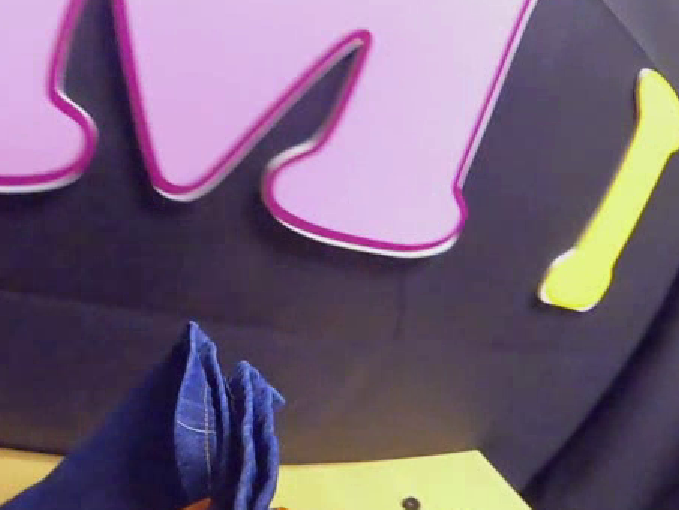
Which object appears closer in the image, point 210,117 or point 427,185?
point 210,117

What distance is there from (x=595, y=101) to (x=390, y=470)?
47.7cm

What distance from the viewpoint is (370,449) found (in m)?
0.461

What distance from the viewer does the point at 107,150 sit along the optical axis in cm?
18.8

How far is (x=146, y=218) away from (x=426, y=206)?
15.5cm

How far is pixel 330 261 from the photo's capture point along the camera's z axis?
277mm

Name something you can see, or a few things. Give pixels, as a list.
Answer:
- cuffs [219, 431]

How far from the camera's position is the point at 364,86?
21.9 cm

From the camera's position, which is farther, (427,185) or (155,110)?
(427,185)

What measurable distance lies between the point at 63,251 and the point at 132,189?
0.175 ft

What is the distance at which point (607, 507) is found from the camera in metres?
0.582

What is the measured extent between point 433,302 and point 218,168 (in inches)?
7.71

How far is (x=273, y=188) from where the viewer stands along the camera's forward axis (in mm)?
227

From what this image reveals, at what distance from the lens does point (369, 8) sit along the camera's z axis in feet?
0.659

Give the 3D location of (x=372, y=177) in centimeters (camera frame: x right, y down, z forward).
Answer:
(1.8, -4.6, 24.8)

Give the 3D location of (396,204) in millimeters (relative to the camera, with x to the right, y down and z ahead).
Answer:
(32, -32, 264)

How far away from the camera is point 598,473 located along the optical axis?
0.609 meters

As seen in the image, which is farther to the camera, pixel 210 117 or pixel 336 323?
pixel 336 323
